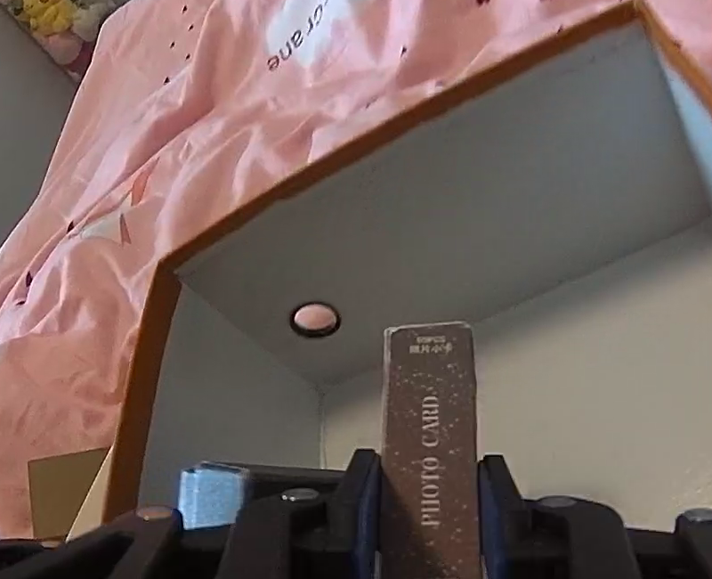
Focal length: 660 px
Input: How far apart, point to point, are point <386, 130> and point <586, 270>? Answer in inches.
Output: 4.5 inches.
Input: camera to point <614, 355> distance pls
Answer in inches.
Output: 10.1 inches.
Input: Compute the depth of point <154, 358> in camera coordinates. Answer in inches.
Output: 9.9 inches.
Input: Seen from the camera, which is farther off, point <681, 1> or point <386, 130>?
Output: Point <681, 1>.
